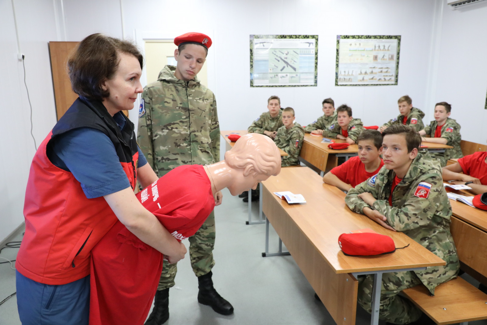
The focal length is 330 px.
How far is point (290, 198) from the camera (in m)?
2.31
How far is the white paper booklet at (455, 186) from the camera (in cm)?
259.5
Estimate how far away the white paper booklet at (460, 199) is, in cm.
232.6
